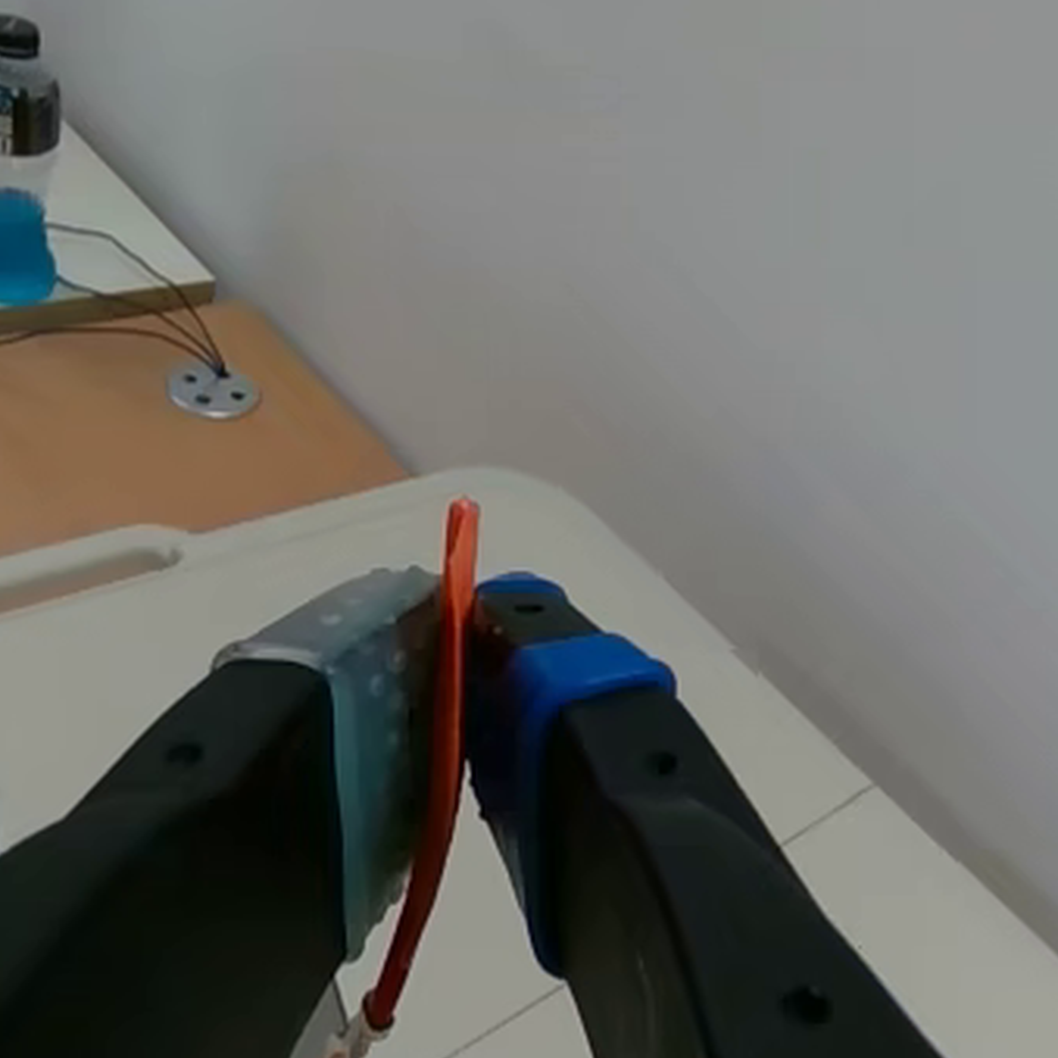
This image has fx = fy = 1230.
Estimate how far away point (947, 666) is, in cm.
70.3
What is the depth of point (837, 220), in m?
0.665
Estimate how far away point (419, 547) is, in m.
0.607
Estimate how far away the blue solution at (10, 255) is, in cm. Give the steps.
Physical size ~ 8.9 cm
Endpoints: (10, 191), (10, 304)
Size in pixels = 304 - 191 = 113 px
Distance = focal length * physical size / size in pixels = 1230 * 8.9 / 113 = 96.9 cm
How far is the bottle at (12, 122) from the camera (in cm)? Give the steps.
Physical size ~ 22.3 cm
Endpoints: (12, 17), (12, 304)
Size in pixels = 304 - 17 = 287 px
Distance = focal length * physical size / size in pixels = 1230 * 22.3 / 287 = 95.6 cm
